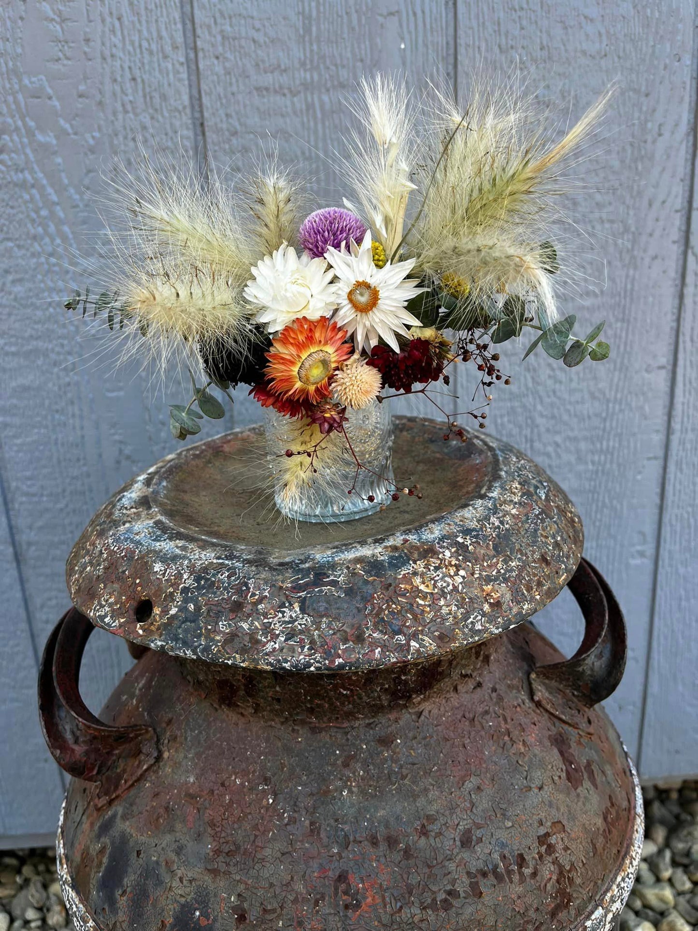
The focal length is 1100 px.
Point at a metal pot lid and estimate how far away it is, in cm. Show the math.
Position in the image: (328, 573)
Edges: (67, 573), (581, 540)
Size in pixels = √((581 − 67)² + (573 − 540)²) = 515 px
Real size ≈ 23.7 cm
Distance = focal length × real size / size in pixels = 1100 × 23.7 / 515 = 50.6 cm
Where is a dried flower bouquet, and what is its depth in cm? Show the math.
Position in the image: (353, 284)
Edges: (159, 358), (595, 124)
Size in pixels = √((595 − 159)² + (358 − 124)²) = 495 px
Real size ≈ 23.6 cm
Distance = focal length × real size / size in pixels = 1100 × 23.6 / 495 = 52.4 cm
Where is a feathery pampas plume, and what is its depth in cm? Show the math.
Position in the image: (493, 194)
Edges: (478, 295), (510, 87)
Size in pixels = √((510 − 478)² + (295 − 87)²) = 210 px
Real size ≈ 9.9 cm
Distance = focal length × real size / size in pixels = 1100 × 9.9 / 210 = 51.9 cm
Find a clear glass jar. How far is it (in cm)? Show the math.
Position in the image: (331, 465)
Edges: (272, 475), (392, 455)
Size in pixels = √((392 − 272)² + (475 − 455)²) = 122 px
Real size ≈ 6.1 cm
Distance = focal length × real size / size in pixels = 1100 × 6.1 / 122 = 55.0 cm
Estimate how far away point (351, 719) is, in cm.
51.7
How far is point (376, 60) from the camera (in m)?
0.685
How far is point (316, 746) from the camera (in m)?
0.513
